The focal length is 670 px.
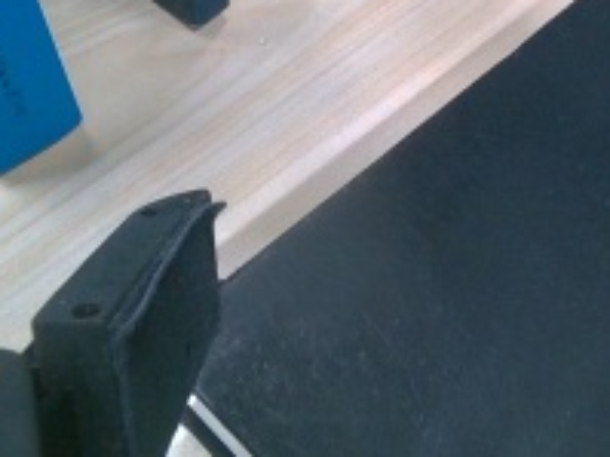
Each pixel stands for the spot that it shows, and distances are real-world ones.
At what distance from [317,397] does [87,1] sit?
163 millimetres

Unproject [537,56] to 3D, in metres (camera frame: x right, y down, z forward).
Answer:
(0.068, -0.050, 0.186)

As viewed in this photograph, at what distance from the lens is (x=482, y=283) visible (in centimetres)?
14.4

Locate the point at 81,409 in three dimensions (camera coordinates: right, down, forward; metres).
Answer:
(-0.022, 0.018, 0.071)

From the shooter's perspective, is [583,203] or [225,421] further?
[583,203]

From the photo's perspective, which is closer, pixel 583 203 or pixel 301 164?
pixel 583 203

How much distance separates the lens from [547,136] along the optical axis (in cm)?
17.0

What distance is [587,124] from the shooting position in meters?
0.17

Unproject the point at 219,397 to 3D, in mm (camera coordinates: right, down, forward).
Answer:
(-15, 30, 124)

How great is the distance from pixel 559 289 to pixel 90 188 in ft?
0.41

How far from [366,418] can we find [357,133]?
106 millimetres

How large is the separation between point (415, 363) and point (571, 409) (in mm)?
33

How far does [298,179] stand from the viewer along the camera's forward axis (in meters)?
0.20

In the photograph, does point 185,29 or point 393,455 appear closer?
point 393,455

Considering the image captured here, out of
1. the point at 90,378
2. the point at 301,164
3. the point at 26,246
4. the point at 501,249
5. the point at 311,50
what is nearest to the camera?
the point at 90,378

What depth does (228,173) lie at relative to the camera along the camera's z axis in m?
0.20

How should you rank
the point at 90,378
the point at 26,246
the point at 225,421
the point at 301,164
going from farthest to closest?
the point at 301,164 > the point at 26,246 > the point at 225,421 > the point at 90,378

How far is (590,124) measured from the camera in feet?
0.57

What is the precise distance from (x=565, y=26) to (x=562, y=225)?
75 mm

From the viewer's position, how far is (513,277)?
146mm

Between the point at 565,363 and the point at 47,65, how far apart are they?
0.459ft

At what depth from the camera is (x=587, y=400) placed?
13.3cm

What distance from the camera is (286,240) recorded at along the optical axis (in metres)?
0.14
